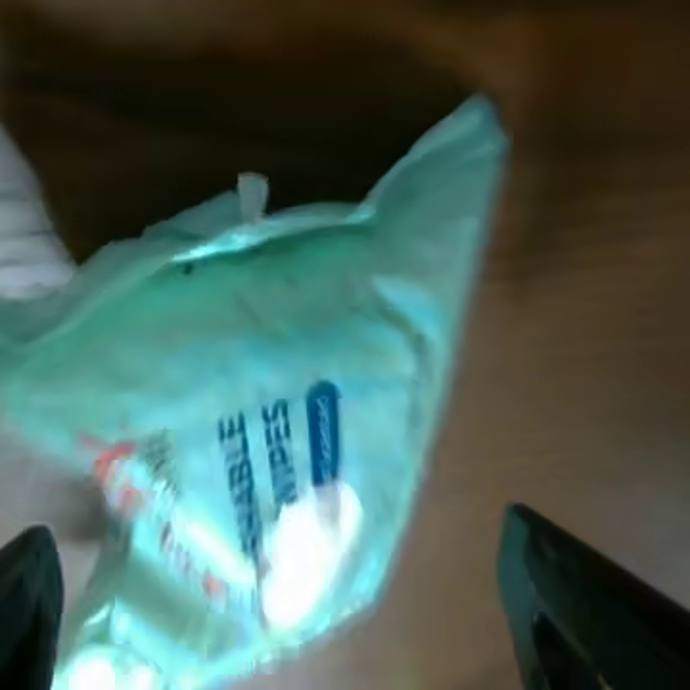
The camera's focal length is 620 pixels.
Where's the teal packet relative to you, gripper frame, all three ways?
Options: 0.5cm left / 3.3cm down / 0.0cm back | 0.5cm left / 3.3cm up / 0.0cm back
0.5cm left / 3.3cm up / 0.0cm back
